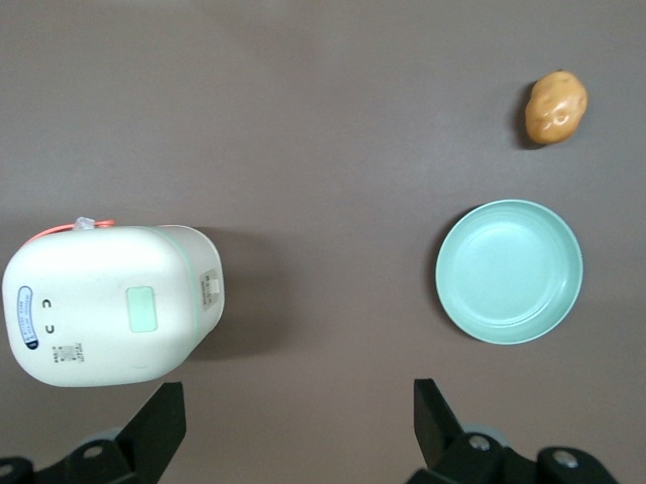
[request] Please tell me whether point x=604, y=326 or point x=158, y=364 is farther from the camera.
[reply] point x=604, y=326
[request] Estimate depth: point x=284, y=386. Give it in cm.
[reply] 56.8
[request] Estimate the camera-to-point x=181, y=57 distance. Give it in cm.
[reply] 53.7
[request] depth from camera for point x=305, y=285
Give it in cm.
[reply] 55.7
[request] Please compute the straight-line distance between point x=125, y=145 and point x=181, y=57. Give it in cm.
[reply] 14.6
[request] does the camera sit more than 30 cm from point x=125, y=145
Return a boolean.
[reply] true
